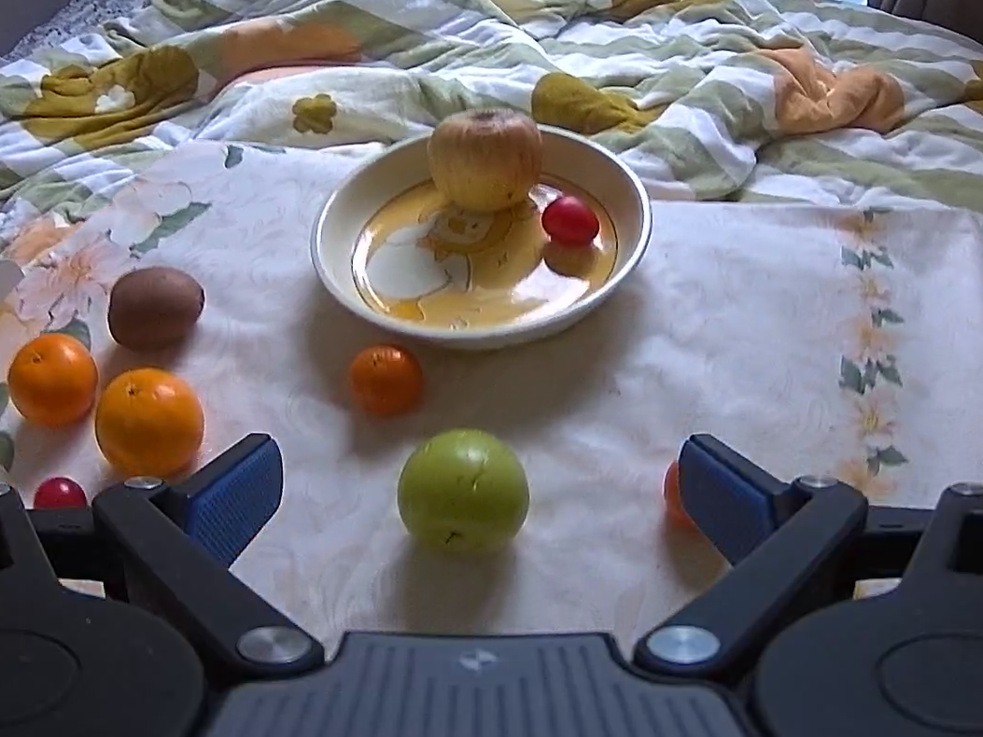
Input: If both were the same real size, which would look smaller in the photo: the small red fruit at pixel (571,225) or the green apple?
Output: the small red fruit
Input: If the small red fruit at pixel (571,225) and the green apple were lined up directly in front of the lens without changing how far each is from it, which would be at least partly hidden, the small red fruit at pixel (571,225) or the green apple?
Output: the small red fruit
